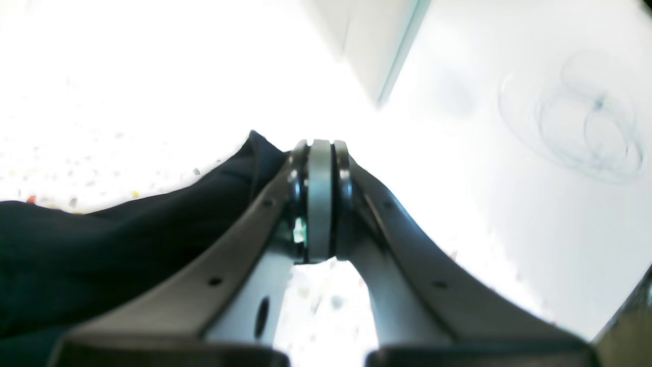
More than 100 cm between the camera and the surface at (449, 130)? No
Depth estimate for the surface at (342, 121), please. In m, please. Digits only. 0.39
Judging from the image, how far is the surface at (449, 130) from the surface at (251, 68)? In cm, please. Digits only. 30
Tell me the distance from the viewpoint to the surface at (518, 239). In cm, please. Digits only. 34
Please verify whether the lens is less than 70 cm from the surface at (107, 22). Yes
